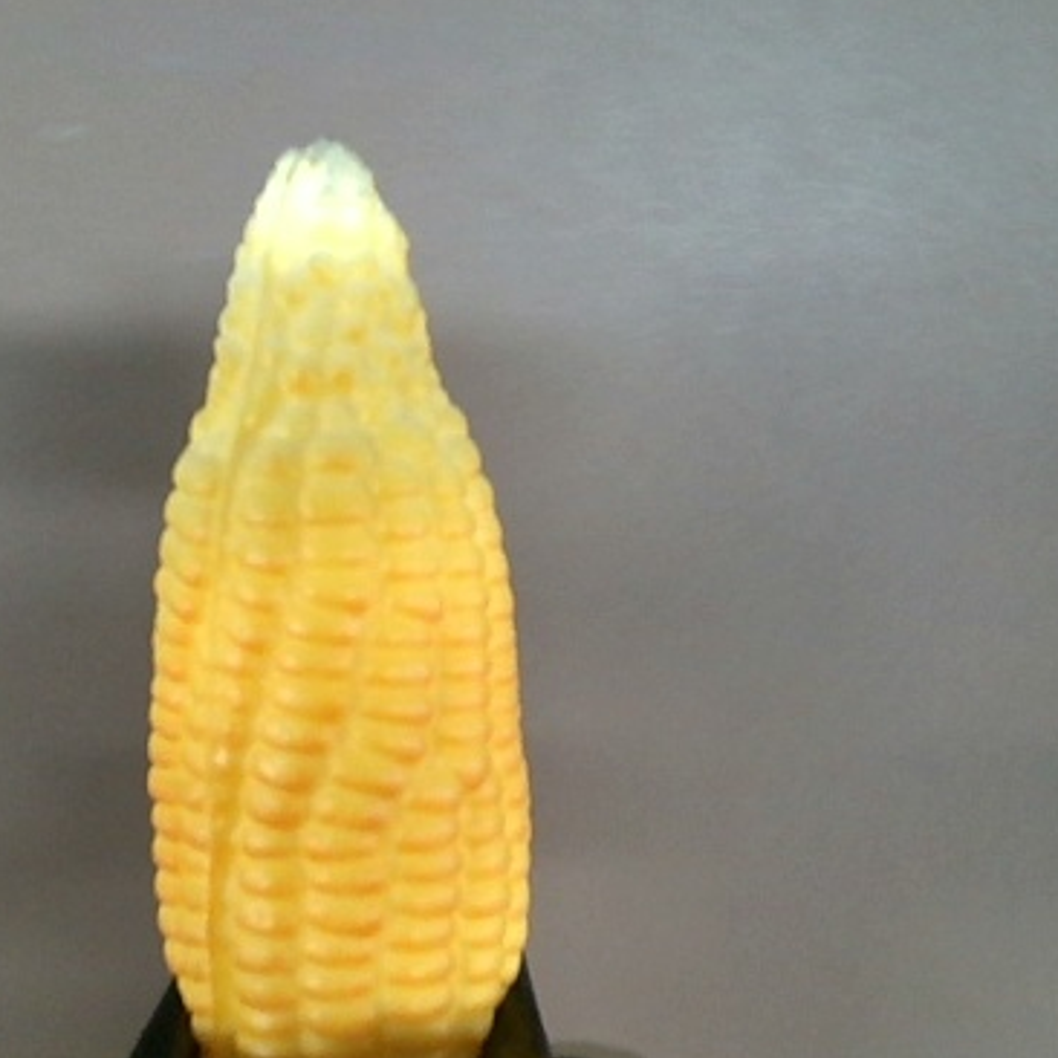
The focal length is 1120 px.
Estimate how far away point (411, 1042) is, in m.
0.125
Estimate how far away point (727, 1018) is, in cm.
24.8
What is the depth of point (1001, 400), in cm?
21.2
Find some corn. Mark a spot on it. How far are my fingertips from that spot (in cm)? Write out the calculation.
Where the fingertips would meet: pixel (358, 989), depth: about 16.4 cm
Corn: pixel (339, 773), depth: about 12.0 cm
Ahead = object depth - fingertip depth = 12.0 - 16.4 = -4.4 cm
Right of the fingertips: about 0.1 cm
Down from the fingertips: about -3.9 cm
Distance = sqrt(ahead^2 + right^2 + down^2) = sqrt((-4.4)^2 + 0.1^2 + (-3.9)^2) = 5.9 cm
